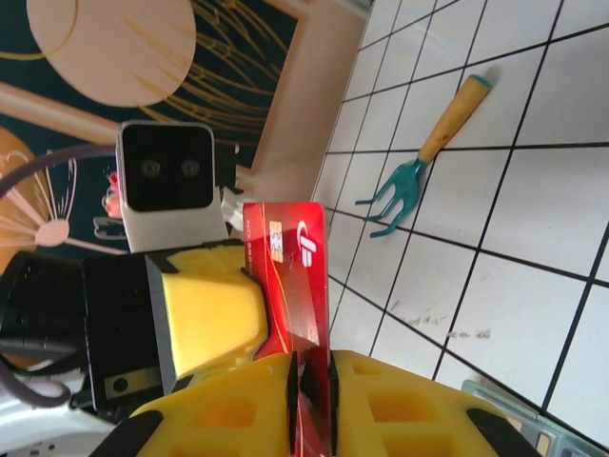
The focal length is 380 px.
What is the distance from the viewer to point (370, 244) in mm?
511

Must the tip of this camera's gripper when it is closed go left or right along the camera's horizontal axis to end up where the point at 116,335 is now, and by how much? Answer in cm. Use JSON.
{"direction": "left", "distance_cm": 8.4}

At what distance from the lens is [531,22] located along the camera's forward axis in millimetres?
364

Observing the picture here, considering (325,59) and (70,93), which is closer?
(70,93)

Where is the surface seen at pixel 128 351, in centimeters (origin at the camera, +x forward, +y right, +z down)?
(16.4, -7.7, 5.2)

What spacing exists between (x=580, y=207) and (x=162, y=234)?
29.6cm

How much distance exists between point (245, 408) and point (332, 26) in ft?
2.706

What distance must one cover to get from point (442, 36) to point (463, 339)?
38.2 centimetres

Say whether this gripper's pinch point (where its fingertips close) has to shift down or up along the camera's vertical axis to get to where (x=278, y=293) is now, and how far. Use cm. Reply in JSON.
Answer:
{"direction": "up", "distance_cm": 1.7}

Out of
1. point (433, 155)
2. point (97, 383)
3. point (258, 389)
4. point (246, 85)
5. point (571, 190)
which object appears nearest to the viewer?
point (258, 389)

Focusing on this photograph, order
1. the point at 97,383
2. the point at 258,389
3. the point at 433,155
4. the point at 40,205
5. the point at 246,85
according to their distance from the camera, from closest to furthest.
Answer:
the point at 258,389 → the point at 97,383 → the point at 433,155 → the point at 40,205 → the point at 246,85

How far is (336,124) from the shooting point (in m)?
0.707

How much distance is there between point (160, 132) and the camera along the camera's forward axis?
0.172 m

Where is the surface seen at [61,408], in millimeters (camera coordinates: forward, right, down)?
(284, -185, 134)

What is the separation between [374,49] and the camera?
0.647 m

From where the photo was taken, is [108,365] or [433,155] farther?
[433,155]

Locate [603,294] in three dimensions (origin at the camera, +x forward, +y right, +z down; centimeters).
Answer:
(25.3, 20.4, 4.2)

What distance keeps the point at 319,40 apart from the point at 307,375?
782 mm

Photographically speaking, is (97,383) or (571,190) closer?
(97,383)

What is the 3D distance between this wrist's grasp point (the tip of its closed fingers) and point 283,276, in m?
0.025

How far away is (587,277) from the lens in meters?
0.265

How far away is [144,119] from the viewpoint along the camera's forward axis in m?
0.660

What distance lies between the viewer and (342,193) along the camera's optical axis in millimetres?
619

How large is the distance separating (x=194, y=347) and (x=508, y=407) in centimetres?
26.8

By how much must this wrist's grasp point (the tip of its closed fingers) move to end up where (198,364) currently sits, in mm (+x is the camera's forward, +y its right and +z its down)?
(25, -35, 7)

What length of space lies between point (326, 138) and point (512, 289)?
0.534 metres

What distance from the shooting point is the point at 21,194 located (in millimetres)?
596
